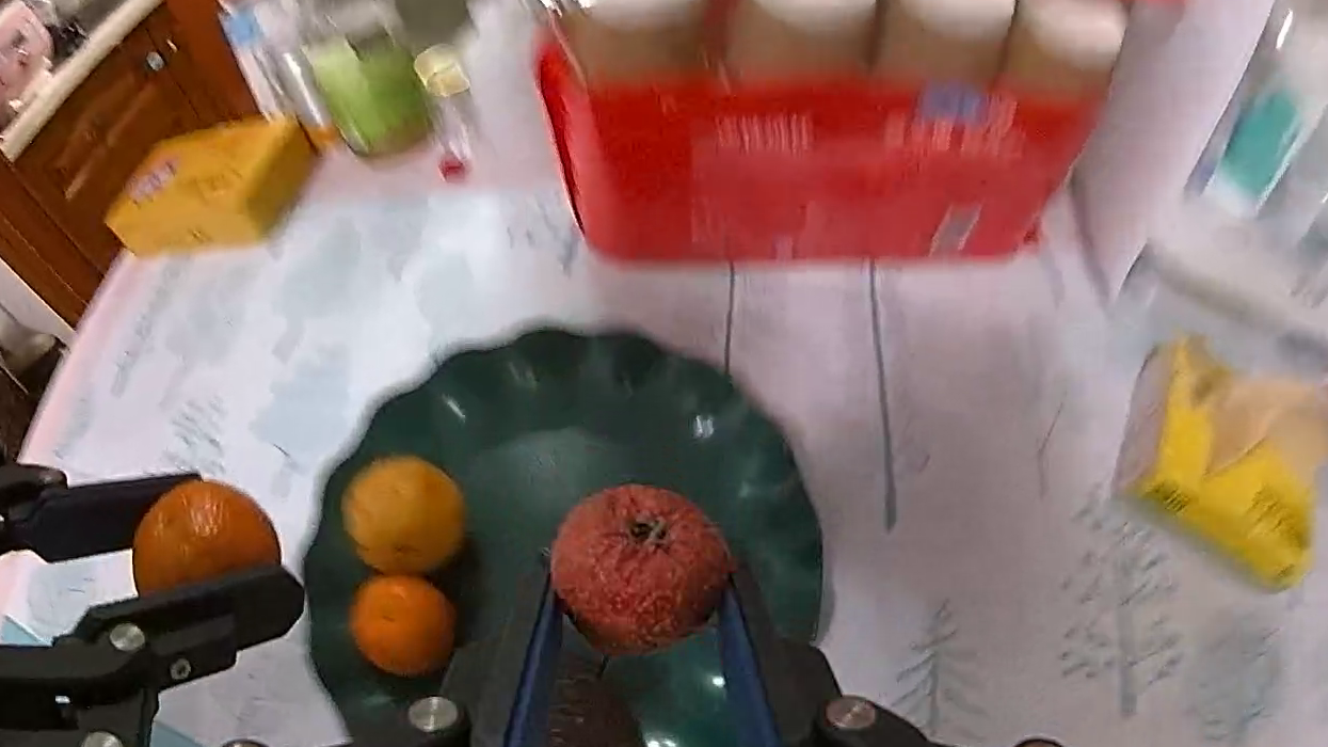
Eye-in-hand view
camera range to the wrinkled red fruit at pixel [638, 559] (cm): 10
the wrinkled red fruit at pixel [638, 559] aperture needed (cm): 3
the dark green scalloped plate depth from viewpoint (cm): 32
